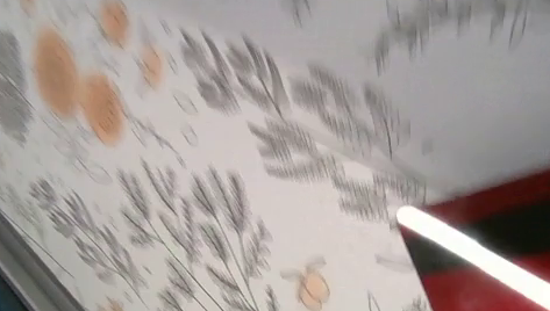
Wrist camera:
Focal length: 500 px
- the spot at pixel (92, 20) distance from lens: 20.4cm
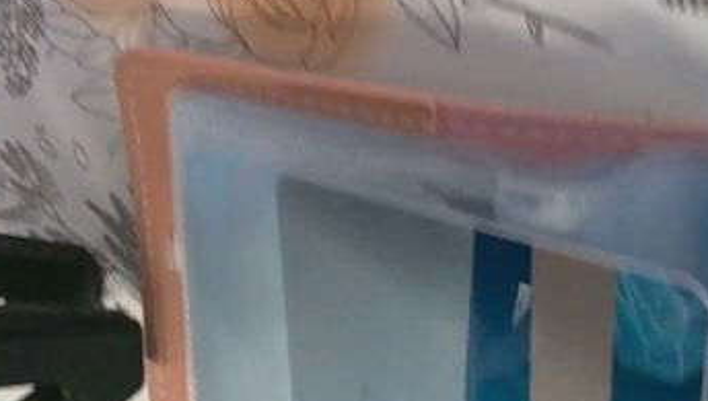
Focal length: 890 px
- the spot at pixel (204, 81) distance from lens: 13.4cm
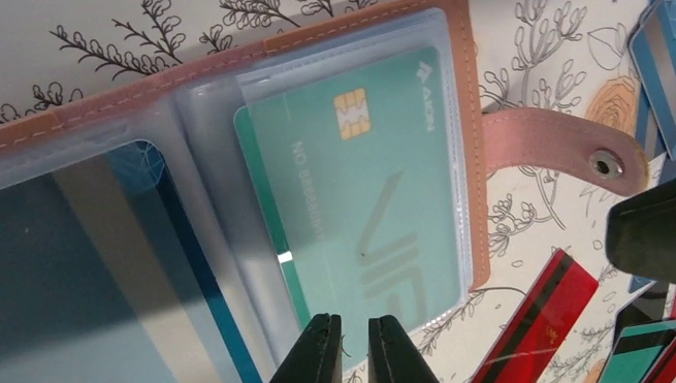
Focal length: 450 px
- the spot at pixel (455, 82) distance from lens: 12.5cm
